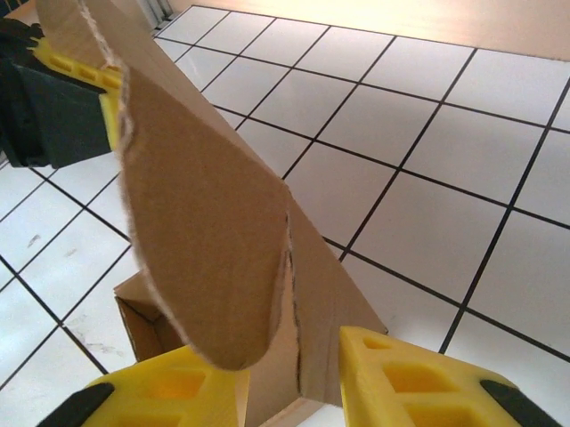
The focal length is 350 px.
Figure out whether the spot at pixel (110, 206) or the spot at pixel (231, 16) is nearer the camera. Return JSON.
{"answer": "spot at pixel (110, 206)"}
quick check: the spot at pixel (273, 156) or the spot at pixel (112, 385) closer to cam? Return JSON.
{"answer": "spot at pixel (112, 385)"}
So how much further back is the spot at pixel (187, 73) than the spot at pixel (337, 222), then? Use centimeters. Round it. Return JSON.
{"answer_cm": 20}
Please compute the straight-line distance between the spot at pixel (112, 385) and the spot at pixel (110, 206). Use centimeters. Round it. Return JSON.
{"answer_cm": 39}
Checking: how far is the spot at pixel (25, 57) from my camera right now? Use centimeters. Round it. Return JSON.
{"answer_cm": 16}
